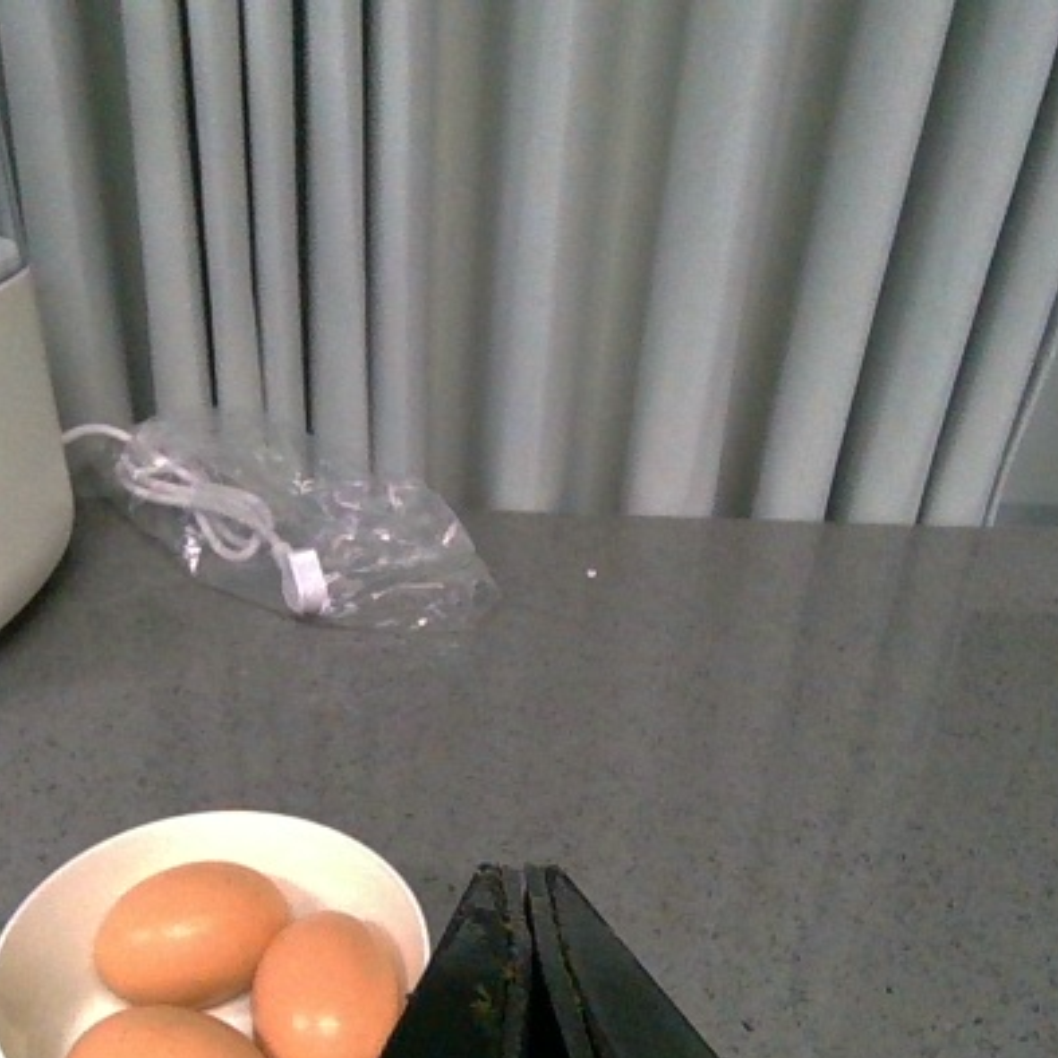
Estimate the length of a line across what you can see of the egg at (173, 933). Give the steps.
Actual size ≈ 5.3 cm
Endpoints: (98, 933), (277, 933)
Size in pixels = 277 − 98 = 179 px
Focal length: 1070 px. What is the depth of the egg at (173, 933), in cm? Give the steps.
Distance = focal length × actual size ÷ size in pixels = 1070 × 5.3 ÷ 179 = 31.7 cm
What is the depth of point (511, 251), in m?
0.623
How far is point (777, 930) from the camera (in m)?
0.368
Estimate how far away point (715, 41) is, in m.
0.555
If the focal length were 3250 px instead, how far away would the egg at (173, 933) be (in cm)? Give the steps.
Distance = focal length × actual size ÷ size in pixels = 3250 × 5.3 ÷ 179 = 96.2 cm
